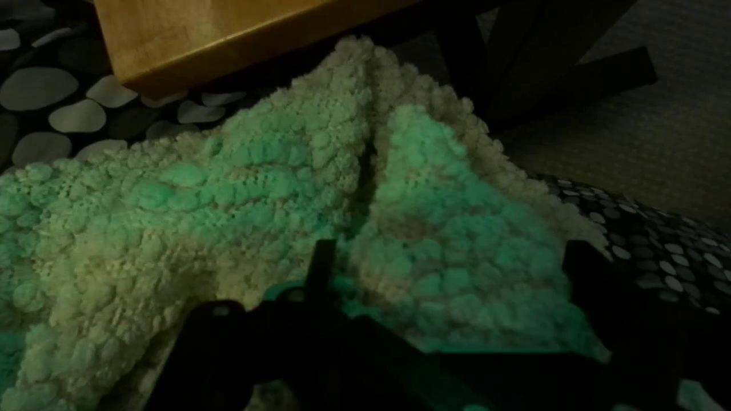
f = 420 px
what is distance of the blanket @ 274,154 to the camera
198 mm
For the surface at 229,135 and the surface at 487,170, whose distance to the camera is larger?
the surface at 487,170
Please determine how far apart the blanket @ 274,154 and the surface at 53,173 are.
106 mm
What distance separates the surface at 194,84 from the camera?
241 mm
What depth does the camera see the surface at 137,305 at?
165 mm
Given 110 mm, is the surface at 63,169 nearer the camera than that? (Y/N)
N
How far off is the surface at 53,173 from whoever took this picture?
199 mm
For the log: distance between the surface at 487,170 and the surface at 137,305?
195 mm
